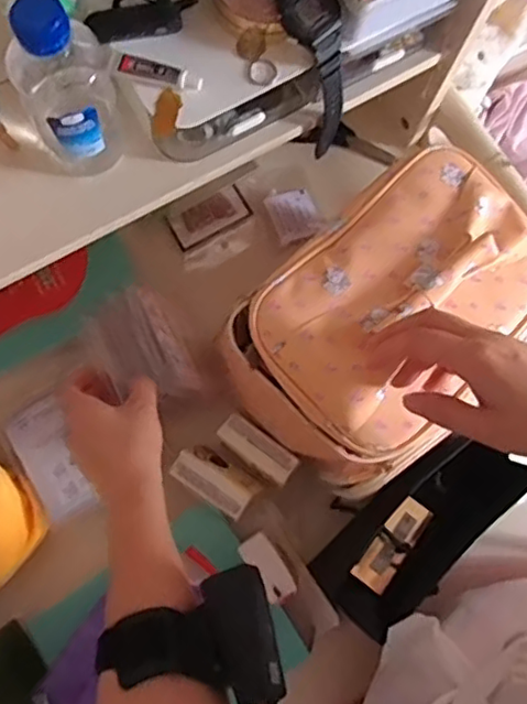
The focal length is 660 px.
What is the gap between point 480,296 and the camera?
48.3cm

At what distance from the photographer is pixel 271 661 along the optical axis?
1.179ft

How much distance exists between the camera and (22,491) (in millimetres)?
539

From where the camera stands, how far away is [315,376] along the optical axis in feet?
1.464

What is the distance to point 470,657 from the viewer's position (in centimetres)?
41.7

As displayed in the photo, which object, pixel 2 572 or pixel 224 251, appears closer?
pixel 2 572

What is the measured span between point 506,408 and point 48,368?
39.0cm

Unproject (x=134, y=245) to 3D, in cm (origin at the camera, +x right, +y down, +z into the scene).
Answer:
(-12.4, -10.3, 62.5)

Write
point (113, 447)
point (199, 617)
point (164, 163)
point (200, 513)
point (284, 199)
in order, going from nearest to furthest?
1. point (199, 617)
2. point (113, 447)
3. point (164, 163)
4. point (200, 513)
5. point (284, 199)

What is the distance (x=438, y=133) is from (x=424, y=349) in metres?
0.345

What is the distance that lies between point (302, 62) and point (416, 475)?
33.4cm

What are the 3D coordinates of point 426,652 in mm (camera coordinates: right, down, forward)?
(107, 198, 442)

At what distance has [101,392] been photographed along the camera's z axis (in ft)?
1.630

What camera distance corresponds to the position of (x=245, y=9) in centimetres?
44.4

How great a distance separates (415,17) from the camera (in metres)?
0.469

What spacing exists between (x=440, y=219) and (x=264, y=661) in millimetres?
318

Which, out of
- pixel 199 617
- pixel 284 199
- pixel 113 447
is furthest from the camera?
pixel 284 199

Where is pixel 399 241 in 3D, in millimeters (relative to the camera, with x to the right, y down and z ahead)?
(97, -79, 474)

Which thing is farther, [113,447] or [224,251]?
[224,251]

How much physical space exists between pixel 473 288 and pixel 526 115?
0.495m

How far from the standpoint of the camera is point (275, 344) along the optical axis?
452 millimetres

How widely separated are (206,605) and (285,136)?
0.348 metres
